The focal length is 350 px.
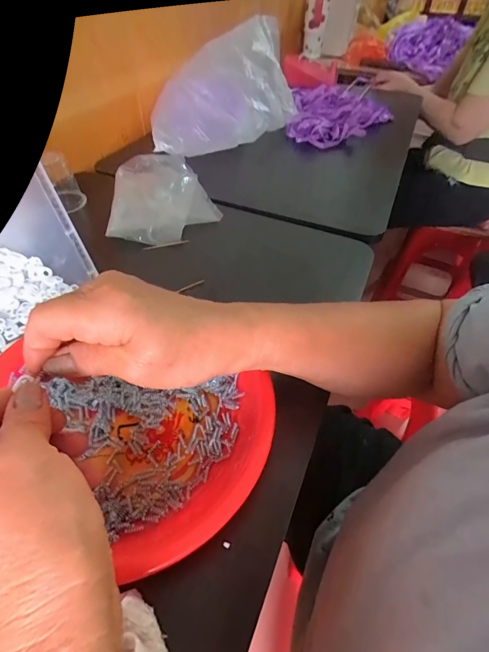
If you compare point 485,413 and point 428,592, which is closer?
point 428,592

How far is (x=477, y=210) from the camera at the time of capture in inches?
41.09

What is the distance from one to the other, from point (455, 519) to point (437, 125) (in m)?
1.12

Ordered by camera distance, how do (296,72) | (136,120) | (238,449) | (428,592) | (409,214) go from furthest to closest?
1. (409,214)
2. (296,72)
3. (136,120)
4. (238,449)
5. (428,592)

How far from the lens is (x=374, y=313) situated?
0.986 ft

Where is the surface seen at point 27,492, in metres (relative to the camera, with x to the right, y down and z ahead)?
(-0.088, 0.068, 0.142)

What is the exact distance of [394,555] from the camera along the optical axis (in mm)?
221

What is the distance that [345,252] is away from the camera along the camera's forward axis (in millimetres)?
475

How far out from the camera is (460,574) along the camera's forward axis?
6.94 inches

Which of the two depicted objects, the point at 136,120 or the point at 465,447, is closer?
the point at 465,447

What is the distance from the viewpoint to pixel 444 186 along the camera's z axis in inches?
38.62

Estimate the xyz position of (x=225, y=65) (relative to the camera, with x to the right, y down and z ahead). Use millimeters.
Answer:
(-33, -444, 593)

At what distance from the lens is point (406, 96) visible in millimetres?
945

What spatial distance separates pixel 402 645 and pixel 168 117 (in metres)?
0.68

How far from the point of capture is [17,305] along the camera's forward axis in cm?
34.5

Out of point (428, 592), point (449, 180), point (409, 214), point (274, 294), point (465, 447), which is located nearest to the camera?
point (428, 592)

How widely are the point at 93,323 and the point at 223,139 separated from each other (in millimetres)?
543

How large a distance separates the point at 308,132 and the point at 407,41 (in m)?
0.70

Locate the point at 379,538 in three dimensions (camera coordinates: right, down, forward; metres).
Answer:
(0.095, 0.149, 0.244)

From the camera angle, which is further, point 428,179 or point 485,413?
point 428,179

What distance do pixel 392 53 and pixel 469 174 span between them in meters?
0.48

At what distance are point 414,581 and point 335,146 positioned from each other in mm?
714

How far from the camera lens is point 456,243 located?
1128 mm
